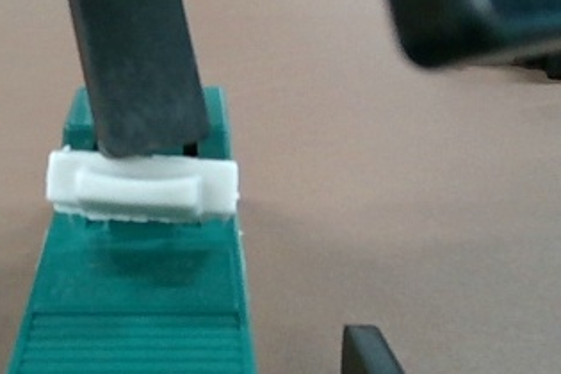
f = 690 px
the white toggle tip-to-tip length: 42mm
the white toggle width across: 14mm
lens-to-white toggle distance: 145mm
